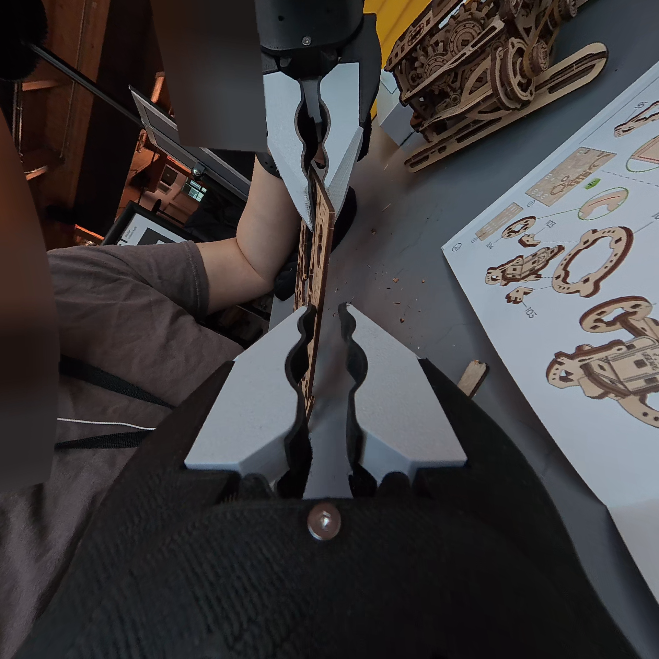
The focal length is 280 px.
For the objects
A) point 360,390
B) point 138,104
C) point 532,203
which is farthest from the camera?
point 138,104

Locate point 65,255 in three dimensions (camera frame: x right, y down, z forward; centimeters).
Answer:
(-31.5, -8.8, 33.0)

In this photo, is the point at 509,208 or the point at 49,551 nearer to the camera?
the point at 509,208

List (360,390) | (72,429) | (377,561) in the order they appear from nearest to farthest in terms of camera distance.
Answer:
(377,561)
(360,390)
(72,429)

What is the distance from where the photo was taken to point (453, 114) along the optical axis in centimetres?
18.1

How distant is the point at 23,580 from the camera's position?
0.18m

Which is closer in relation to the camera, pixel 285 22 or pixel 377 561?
pixel 377 561

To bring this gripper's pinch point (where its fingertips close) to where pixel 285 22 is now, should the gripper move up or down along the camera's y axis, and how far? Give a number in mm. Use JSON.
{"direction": "up", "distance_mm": 180}

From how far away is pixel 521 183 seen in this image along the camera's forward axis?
0.16 metres

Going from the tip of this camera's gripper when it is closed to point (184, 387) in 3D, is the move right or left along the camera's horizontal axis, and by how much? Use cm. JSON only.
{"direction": "left", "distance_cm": 16.2}

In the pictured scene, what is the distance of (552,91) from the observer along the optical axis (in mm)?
160

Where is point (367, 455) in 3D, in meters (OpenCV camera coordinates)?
(0.010, 0.032, 0.071)

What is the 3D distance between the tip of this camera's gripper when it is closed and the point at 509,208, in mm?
117

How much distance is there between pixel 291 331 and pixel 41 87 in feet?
18.04

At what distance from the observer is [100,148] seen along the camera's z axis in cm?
439.2

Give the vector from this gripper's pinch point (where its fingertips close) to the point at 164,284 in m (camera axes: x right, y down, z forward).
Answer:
(-0.225, -0.049, 0.227)

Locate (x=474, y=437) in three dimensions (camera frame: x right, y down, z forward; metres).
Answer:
(0.036, 0.027, 0.069)

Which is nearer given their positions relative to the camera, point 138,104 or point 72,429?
point 72,429

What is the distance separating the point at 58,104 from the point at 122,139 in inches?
29.81

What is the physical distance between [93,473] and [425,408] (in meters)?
0.29

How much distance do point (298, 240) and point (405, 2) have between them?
32.6 cm

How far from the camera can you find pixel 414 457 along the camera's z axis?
2.55 inches

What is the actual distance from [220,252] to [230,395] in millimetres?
394

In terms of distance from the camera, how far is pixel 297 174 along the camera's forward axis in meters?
0.17

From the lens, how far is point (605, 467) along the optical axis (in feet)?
0.27

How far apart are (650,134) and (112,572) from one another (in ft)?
0.70

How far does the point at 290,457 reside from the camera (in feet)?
0.24
